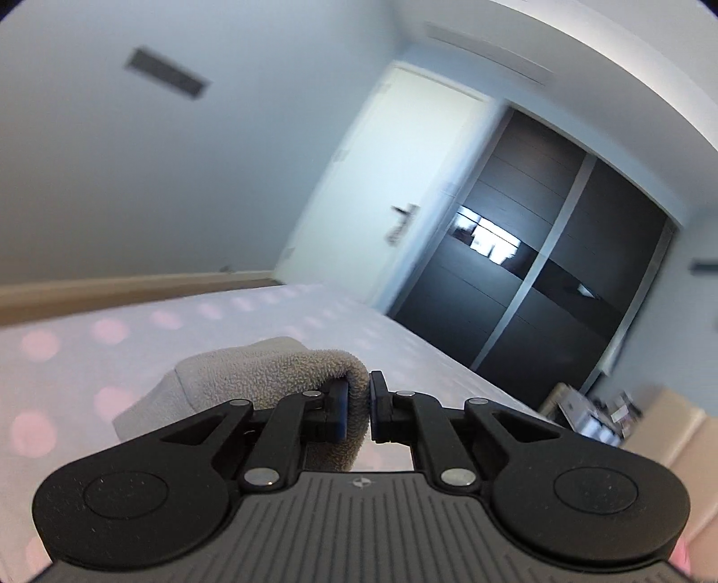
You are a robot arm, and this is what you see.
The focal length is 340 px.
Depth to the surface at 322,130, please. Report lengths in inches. 80.1
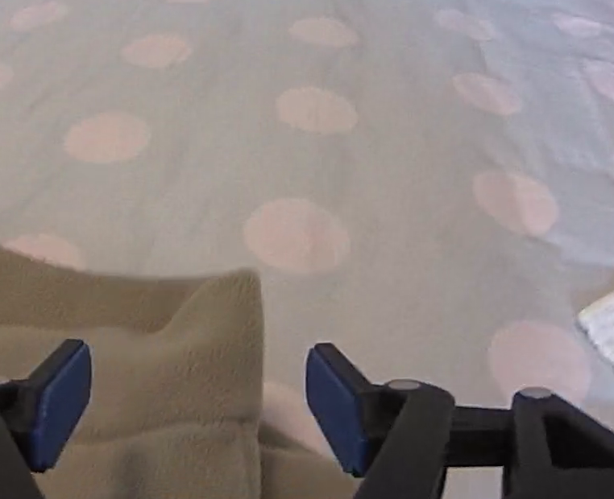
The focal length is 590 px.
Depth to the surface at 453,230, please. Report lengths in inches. 16.6
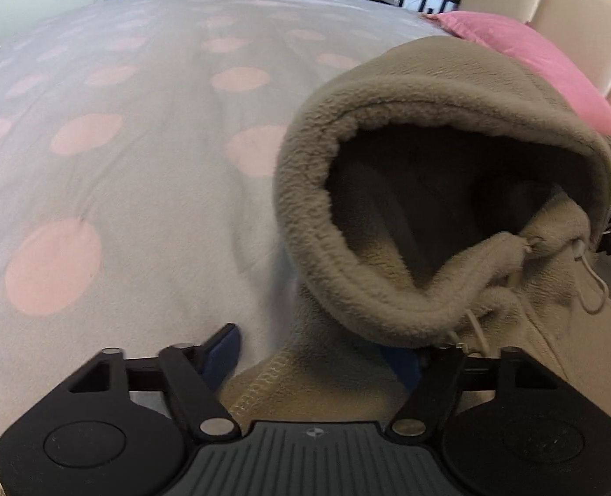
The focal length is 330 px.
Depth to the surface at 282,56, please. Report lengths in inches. 15.7
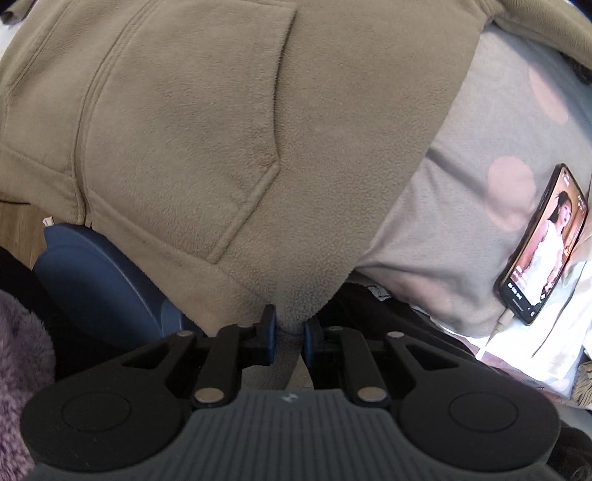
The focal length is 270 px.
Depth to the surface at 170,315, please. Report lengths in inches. 9.6
